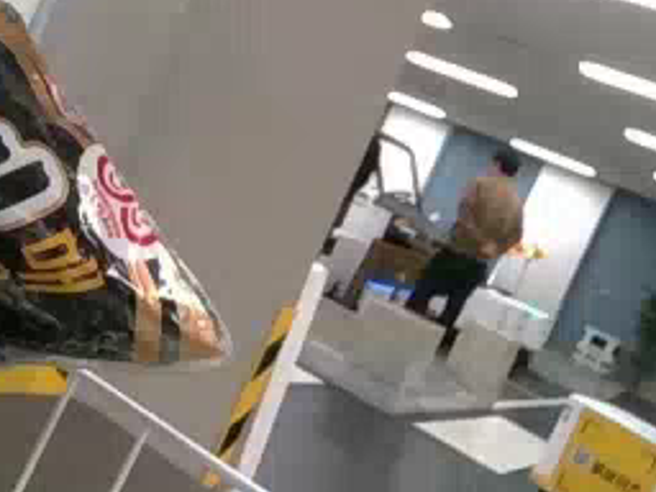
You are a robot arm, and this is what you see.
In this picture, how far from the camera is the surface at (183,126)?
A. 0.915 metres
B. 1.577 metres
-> B
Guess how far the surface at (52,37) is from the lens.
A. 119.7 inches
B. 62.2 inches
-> B
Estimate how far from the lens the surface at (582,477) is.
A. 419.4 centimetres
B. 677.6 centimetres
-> A
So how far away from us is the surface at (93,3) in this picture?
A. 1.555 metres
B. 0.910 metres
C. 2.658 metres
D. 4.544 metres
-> A
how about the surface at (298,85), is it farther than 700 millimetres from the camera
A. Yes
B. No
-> A
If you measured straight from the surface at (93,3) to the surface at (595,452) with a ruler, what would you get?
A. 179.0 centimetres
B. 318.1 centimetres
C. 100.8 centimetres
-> B
